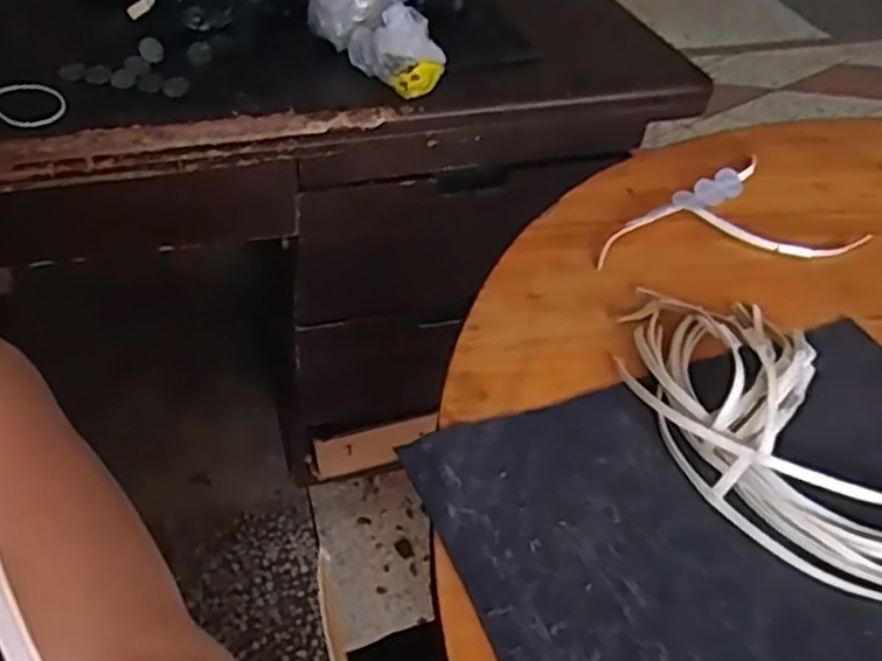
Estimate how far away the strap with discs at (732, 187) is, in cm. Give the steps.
Endpoints: (600, 250), (873, 236)
Actual size ≈ 21.2 cm
Size in pixels = √((873 − 600)² + (250 − 236)²) = 273 px
Focal length ≈ 790 px
Depth = focal length × actual size ÷ size in pixels = 790 × 21.2 ÷ 273 = 61.3 cm
